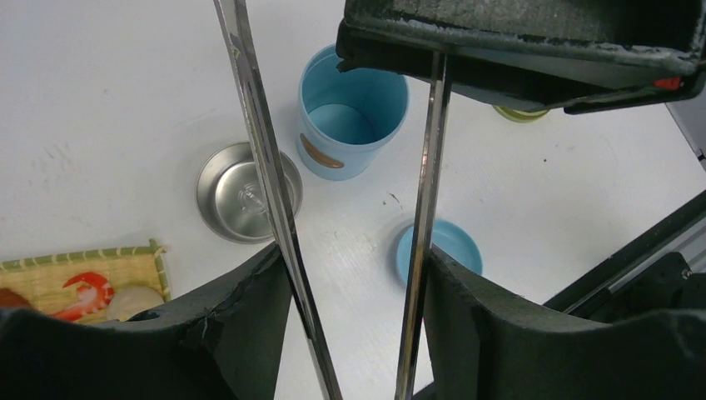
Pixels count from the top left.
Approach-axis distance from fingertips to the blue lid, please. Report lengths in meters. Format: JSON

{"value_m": 0.192}

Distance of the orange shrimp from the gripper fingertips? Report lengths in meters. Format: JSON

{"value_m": 0.392}

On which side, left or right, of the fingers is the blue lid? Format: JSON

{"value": "right"}

